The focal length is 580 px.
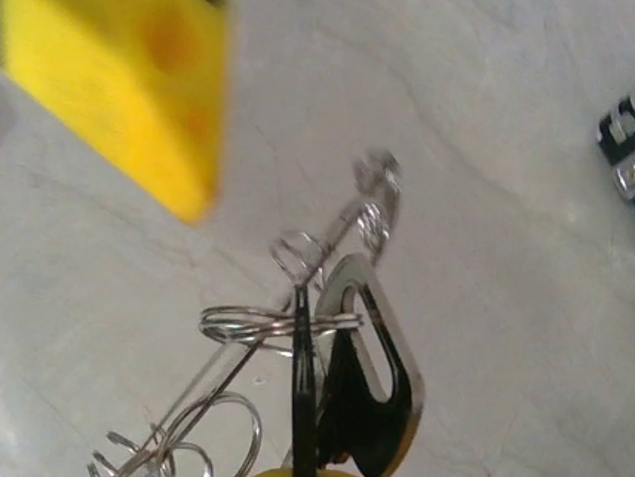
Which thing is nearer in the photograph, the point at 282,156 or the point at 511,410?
the point at 511,410

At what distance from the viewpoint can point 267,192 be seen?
41.4cm

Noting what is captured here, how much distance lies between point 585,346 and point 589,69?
234 mm

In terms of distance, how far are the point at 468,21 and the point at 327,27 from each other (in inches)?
4.67

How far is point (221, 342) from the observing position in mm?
354

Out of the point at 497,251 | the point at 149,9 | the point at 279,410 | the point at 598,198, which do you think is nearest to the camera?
the point at 149,9

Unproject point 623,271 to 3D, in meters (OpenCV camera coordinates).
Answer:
(0.226, 0.025, 0.436)

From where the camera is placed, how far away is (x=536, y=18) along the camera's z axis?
0.507 meters

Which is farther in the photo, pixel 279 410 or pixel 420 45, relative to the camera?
pixel 420 45

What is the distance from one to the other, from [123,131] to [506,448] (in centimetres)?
35.0

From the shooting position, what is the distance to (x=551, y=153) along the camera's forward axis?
1.516 ft

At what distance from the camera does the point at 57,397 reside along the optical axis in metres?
0.344

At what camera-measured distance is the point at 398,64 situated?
469 millimetres

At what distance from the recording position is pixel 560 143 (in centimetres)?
46.7

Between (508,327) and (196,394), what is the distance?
0.711ft

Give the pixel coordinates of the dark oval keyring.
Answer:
(402, 373)

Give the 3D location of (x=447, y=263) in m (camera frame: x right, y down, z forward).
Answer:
(0.092, 0.018, 0.416)

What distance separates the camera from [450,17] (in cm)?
49.4
